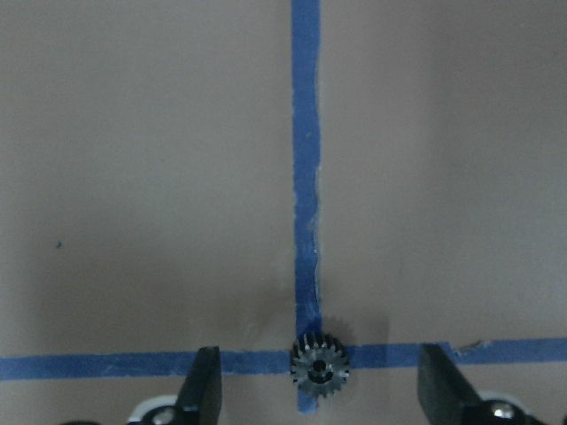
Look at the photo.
Confirm or deny: the small gear is wider than 0.95 cm.
Answer:
Yep
How far is the small gear from me, looking through this camera?
Answer:
16.0 cm
